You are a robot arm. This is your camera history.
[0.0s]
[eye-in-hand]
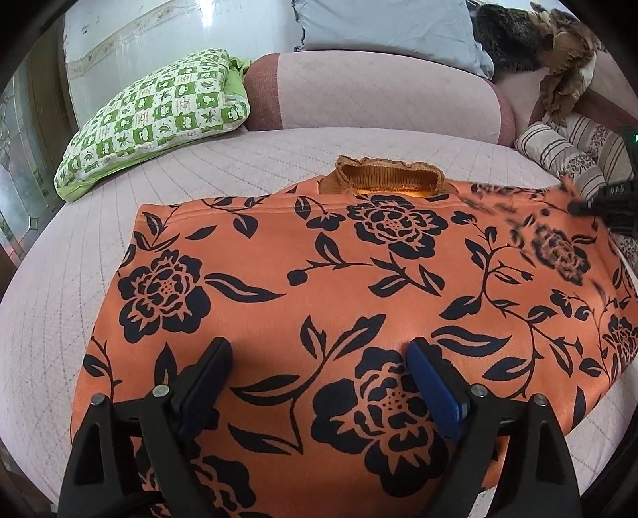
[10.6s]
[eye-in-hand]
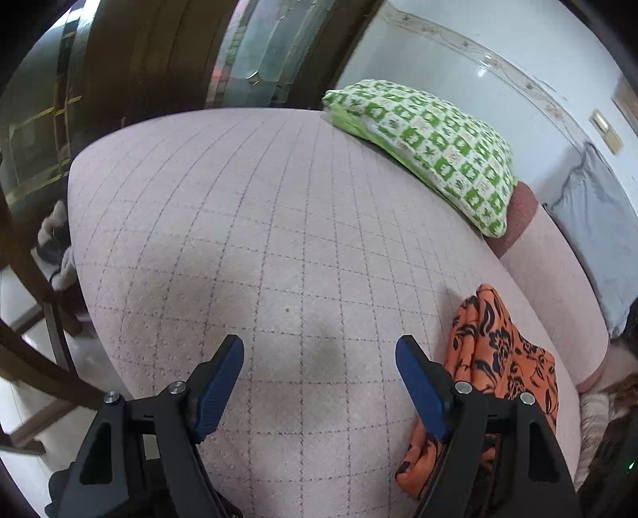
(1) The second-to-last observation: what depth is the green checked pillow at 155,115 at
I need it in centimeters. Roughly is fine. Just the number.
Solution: 33
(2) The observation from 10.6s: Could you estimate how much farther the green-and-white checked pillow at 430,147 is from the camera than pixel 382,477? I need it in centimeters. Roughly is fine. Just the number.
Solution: 31
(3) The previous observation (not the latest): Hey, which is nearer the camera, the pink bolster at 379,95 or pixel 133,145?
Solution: pixel 133,145
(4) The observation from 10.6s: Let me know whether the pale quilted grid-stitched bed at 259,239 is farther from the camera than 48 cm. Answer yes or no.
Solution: No.
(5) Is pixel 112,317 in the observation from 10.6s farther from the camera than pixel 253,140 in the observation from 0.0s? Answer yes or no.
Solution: No.
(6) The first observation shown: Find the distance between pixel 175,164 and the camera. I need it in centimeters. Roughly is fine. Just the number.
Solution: 37
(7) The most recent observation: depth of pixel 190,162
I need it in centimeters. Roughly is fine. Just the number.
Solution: 23
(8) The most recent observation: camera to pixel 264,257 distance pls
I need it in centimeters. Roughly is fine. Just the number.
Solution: 19
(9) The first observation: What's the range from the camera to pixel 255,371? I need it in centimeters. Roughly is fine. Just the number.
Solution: 10
